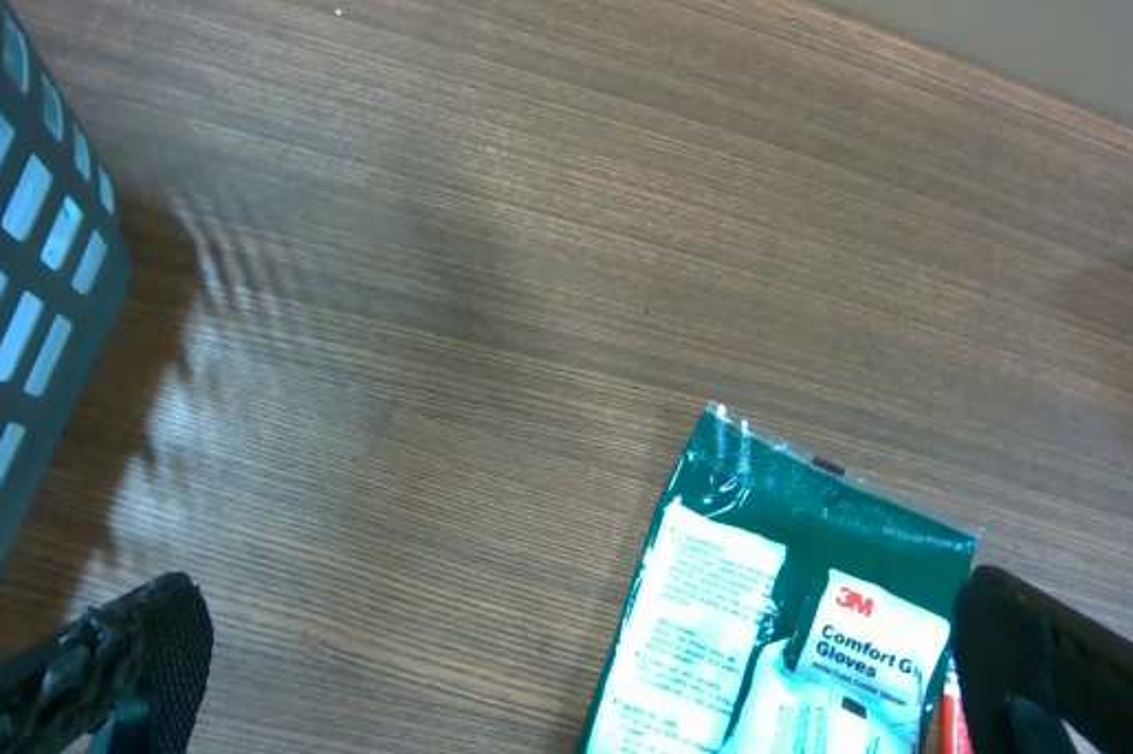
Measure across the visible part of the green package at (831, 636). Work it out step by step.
Actual size ≈ 13.3 cm
Edge pixels: (637, 573), (942, 672)
Apparent size = √((942 − 637)² + (672 − 573)²) = 321 px
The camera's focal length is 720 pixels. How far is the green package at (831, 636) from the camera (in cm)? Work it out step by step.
Depth = focal length × actual size ÷ apparent size = 720 × 13.3 ÷ 321 = 29.8 cm
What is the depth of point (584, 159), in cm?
34.6
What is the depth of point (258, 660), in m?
0.262
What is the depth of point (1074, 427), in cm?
35.0
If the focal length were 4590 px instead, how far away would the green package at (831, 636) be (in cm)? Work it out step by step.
Depth = focal length × actual size ÷ apparent size = 4590 × 13.3 ÷ 321 = 190.2 cm
